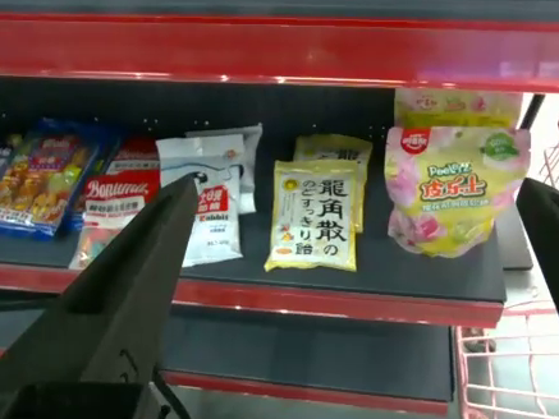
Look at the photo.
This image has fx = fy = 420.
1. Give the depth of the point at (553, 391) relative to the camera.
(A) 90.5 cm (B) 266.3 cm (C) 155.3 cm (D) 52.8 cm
(A) 90.5 cm
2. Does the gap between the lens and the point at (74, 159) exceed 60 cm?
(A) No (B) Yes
(B) Yes
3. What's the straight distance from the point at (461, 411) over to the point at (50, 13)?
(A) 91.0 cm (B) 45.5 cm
(A) 91.0 cm
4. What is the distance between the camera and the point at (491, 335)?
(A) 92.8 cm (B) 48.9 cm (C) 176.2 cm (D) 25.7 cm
(A) 92.8 cm
